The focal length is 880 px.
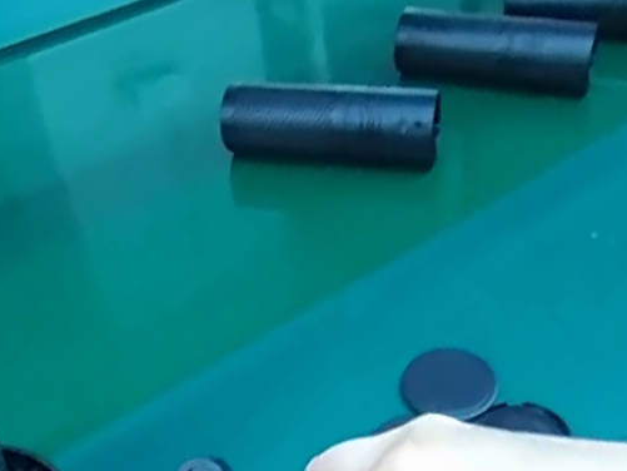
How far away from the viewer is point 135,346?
2.45 metres

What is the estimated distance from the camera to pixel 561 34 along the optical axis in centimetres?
71.5

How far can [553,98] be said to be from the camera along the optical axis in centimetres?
75.0

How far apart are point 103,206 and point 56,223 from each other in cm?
12.7

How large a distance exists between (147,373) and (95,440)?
244 mm

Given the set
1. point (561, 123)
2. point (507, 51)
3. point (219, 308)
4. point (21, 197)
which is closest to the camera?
point (507, 51)

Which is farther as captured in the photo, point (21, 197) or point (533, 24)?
point (21, 197)

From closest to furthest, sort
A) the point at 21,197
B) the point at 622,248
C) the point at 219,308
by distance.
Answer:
the point at 622,248
the point at 21,197
the point at 219,308

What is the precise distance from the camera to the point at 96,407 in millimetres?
2406

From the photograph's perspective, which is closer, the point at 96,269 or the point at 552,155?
the point at 552,155

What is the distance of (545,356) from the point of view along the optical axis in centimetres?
103.2

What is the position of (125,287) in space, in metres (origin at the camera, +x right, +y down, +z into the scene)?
(-0.510, 0.141, 2.397)

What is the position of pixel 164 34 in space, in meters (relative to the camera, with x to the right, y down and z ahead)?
(-0.385, -0.519, 2.280)

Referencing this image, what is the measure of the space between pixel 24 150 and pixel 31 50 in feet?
1.01

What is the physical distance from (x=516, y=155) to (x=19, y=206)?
1713 mm

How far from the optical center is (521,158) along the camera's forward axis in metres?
0.81

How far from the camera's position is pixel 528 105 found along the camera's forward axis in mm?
761

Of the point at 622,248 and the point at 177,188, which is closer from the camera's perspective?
the point at 622,248

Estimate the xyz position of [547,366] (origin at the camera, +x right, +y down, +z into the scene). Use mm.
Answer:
(275, 154, 1038)

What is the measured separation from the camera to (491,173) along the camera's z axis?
82.3cm

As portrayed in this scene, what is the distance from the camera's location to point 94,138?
2.29 metres

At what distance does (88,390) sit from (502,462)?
226.8 cm

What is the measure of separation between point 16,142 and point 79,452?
0.79 metres
